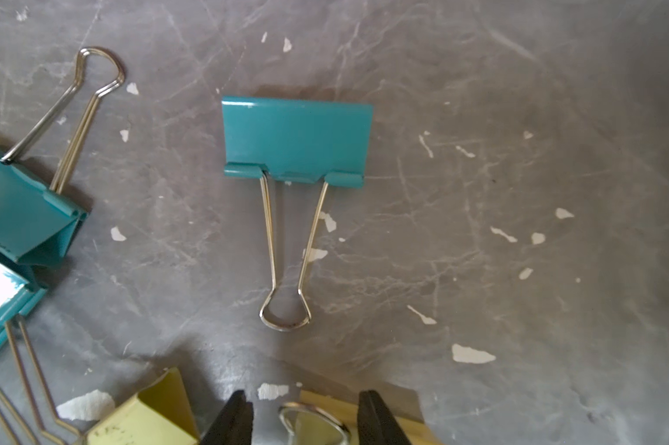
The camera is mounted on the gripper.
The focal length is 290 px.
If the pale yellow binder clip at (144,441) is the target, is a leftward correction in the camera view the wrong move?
no
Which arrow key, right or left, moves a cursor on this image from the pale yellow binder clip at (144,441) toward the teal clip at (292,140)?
right
